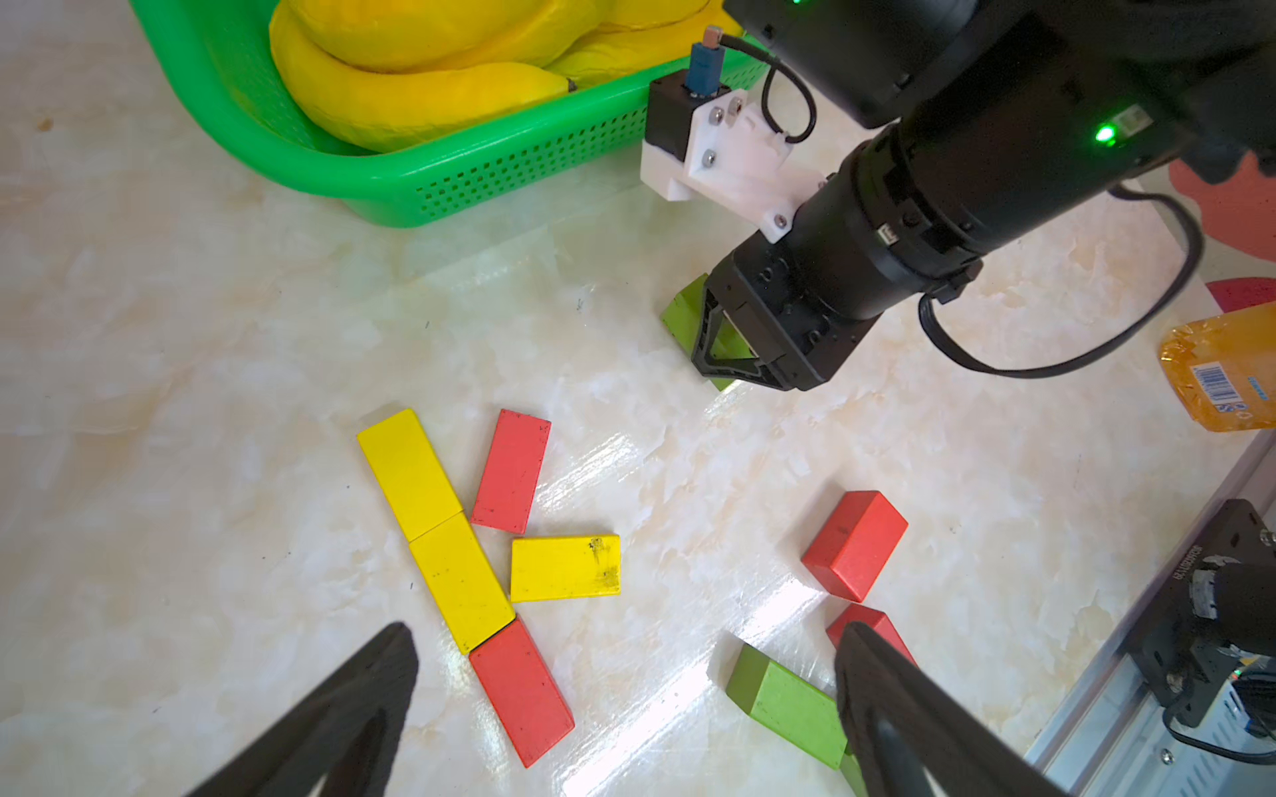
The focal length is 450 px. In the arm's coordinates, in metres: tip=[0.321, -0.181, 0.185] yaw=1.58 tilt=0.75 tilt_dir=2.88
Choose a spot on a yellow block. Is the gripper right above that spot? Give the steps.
Yellow block: at (564, 567)
Spot straight below the gripper: (561, 561)
Error right in the picture ≈ 0.001 m
Error up in the picture ≈ -0.003 m
Picture right, in the arm's axes = (cos(yaw), sin(yaw)) = (cos(1.58), sin(1.58)) = (-0.009, 1.000)
Picture up, in the arm's axes = (-sin(yaw), cos(yaw)) = (-1.000, -0.009)
Move = error right * picture right + error up * picture up = 0.001 * (-0.009, 1.000) + (-0.003) * (-1.000, -0.009) = (0.003, 0.001) m
Goal = tip + move = (0.321, -0.181) + (0.003, 0.001) = (0.324, -0.180) m
Length of the move = sqrt(0.003^2 + 0.001^2) = 0.003 m
Lined up (within 0.02 m)? 0.003 < 0.02, so yes
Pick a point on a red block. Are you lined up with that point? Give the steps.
Red block: at (510, 471)
Spot straight below the gripper: (561, 561)
Error right in the picture ≈ -0.030 m
Error up in the picture ≈ 0.045 m
Picture right, in the arm's axes = (cos(yaw), sin(yaw)) = (cos(1.58), sin(1.58)) = (-0.009, 1.000)
Picture up, in the arm's axes = (-sin(yaw), cos(yaw)) = (-1.000, -0.009)
Move = error right * picture right + error up * picture up = -0.030 * (-0.009, 1.000) + 0.045 * (-1.000, -0.009) = (-0.045, -0.030) m
Goal = tip + move = (0.321, -0.181) + (-0.045, -0.030) = (0.276, -0.211) m
Length of the move = sqrt((-0.045)^2 + (-0.030)^2) = 0.054 m
Lined up (within 0.02 m)? 0.054 >= 0.02, so no
